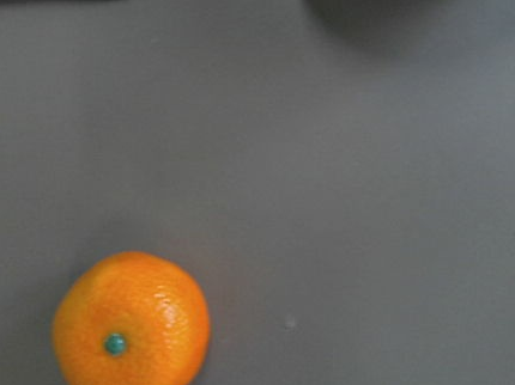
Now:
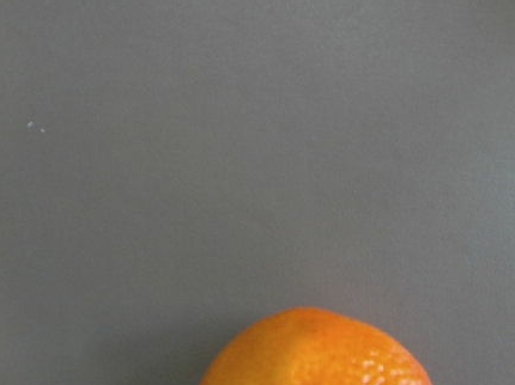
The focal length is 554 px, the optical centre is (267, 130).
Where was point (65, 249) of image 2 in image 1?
out of view
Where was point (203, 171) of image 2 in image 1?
[65, 178]
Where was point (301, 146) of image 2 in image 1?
[122, 158]
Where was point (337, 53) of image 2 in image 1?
[141, 99]
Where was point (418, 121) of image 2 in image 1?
[192, 136]
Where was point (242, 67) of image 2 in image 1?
[85, 113]
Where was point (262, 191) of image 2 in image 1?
[101, 188]
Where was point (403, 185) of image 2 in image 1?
[184, 177]
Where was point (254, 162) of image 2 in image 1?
[95, 170]
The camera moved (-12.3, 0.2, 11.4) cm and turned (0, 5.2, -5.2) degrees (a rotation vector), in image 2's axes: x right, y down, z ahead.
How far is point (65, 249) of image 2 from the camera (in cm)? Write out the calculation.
Match in image 1: out of view, so can't triangulate
Depth by eye ≈ 18.7 cm
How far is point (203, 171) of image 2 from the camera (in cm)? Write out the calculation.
Match in image 1: (65, 178)
Lens distortion: small
With the camera's turn undone = (65, 178) rotated by (0, -5.2, 5.2) degrees = (2, 158)
Parallax in x = 2 − 203 = -201 px
Pixels from centre = 2 − 267 = -265 px
Depth = (focal length × move right − pixels from centre × move ahead) / parallax = (554 × (-12.3) − (-265) × 11.4) / (-201) = (-6814.2 − (-3021)) / (-201) = -3793.2 / (-201) = 18.9 cm
